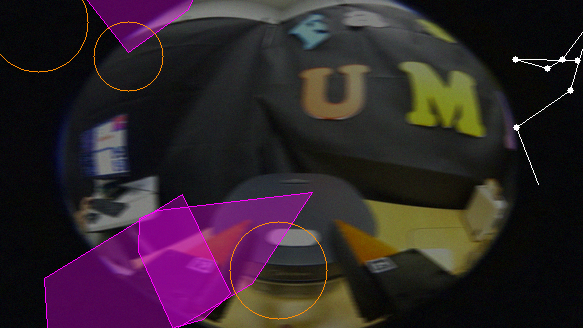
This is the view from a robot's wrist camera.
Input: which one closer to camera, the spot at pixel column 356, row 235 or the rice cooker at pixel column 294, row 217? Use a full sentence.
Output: In this photo, of the spot at pixel column 356, row 235 and the rice cooker at pixel column 294, row 217, the one closer to the camera is the spot at pixel column 356, row 235.
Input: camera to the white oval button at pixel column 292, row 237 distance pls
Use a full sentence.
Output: Relative to the camera, the white oval button at pixel column 292, row 237 sits at a depth of 0.138 meters.
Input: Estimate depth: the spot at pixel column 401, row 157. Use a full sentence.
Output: The spot at pixel column 401, row 157 has a depth from the camera of 0.407 meters.
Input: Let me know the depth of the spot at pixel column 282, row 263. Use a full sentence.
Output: Relative to the camera, the spot at pixel column 282, row 263 sits at a depth of 0.107 meters.
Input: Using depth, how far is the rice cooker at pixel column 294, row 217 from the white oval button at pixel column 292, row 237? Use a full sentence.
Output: Measured in 3D, the distance from the rice cooker at pixel column 294, row 217 to the white oval button at pixel column 292, row 237 is 0.035 meters.
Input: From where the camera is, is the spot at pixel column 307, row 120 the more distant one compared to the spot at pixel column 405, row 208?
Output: yes
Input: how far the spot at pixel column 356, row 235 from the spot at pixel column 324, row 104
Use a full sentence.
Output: distance from the spot at pixel column 356, row 235 to the spot at pixel column 324, row 104 is roughly 0.580 meters
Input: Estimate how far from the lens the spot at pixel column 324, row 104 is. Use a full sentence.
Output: Relative to the camera, the spot at pixel column 324, row 104 sits at a depth of 0.564 meters.
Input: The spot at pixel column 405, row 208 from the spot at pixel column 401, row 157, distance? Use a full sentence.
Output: In the real scene, the spot at pixel column 405, row 208 and the spot at pixel column 401, row 157 are separated by 0.217 meters, point to point.
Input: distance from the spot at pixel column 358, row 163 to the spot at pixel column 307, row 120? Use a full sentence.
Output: The segment joining the spot at pixel column 358, row 163 and the spot at pixel column 307, row 120 has a length of 0.295 meters.
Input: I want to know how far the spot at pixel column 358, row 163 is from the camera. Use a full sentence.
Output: The spot at pixel column 358, row 163 has a depth from the camera of 0.511 meters.
